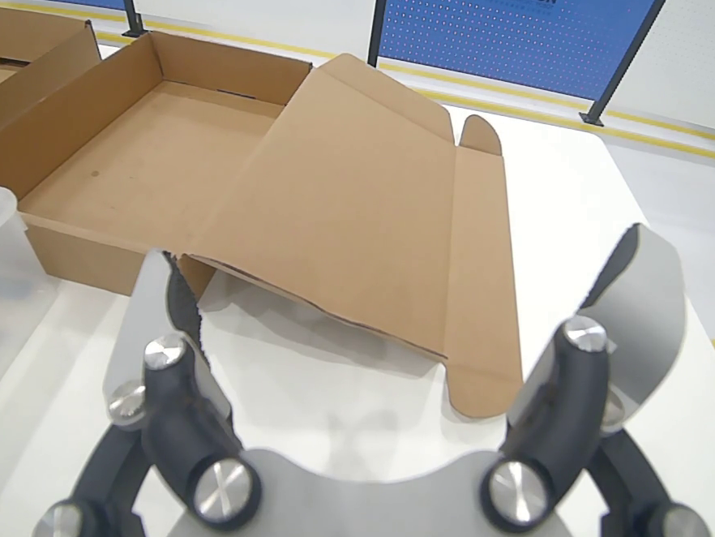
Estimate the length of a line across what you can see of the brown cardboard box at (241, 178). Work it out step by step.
True size ≈ 48.1 cm
Edges: (31, 107), (511, 270)
Size in the image = √((511 − 31)² + (270 − 107)²) = 507 px
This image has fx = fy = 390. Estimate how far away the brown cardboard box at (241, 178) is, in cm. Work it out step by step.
Distance = focal length × true size / size in the image = 390 × 48.1 / 507 = 37.0 cm
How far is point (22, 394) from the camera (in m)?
0.239
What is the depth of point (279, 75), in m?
0.485
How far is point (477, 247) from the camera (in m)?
0.389
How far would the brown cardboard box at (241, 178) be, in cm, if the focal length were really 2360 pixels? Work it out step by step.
Distance = focal length × true size / size in the image = 2360 × 48.1 / 507 = 223.9 cm
